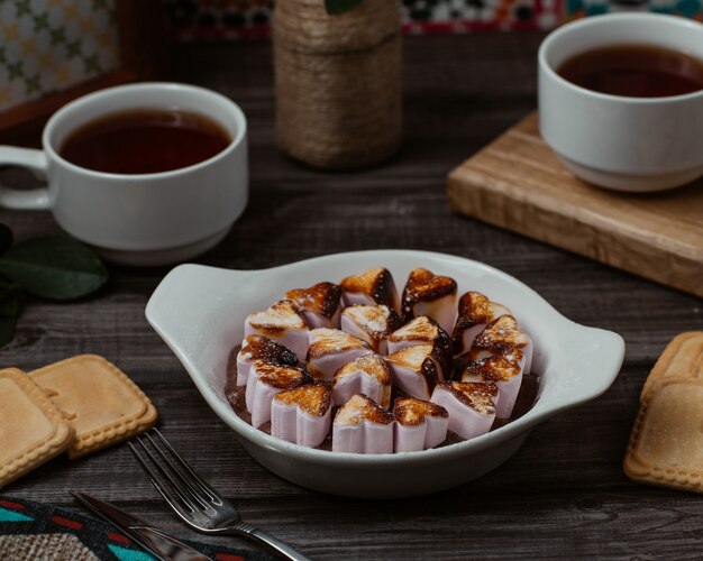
Estimate the physical length of the dark brown tea at column 145, row 143 from the picture.
Answer: Approximately 0.076 m
Find the distance between the dark brown tea at column 145, row 143 and the camera.
Answer: Approximately 0.771 m
The heart-shaped dessert piece at column 467, row 406: how wide?
Answer: Approximately 0.024 m
Verify: width of the square cookie at column 96, row 402 > 0.077 m?
Answer: No
Give an estimate of the distance between the heart-shaped dessert piece at column 467, row 406 and the dark brown tea at column 145, row 143.
Answer: Approximately 0.239 m
Longest side of the white ceramic baking dish — how long?
Answer: Approximately 0.169 m
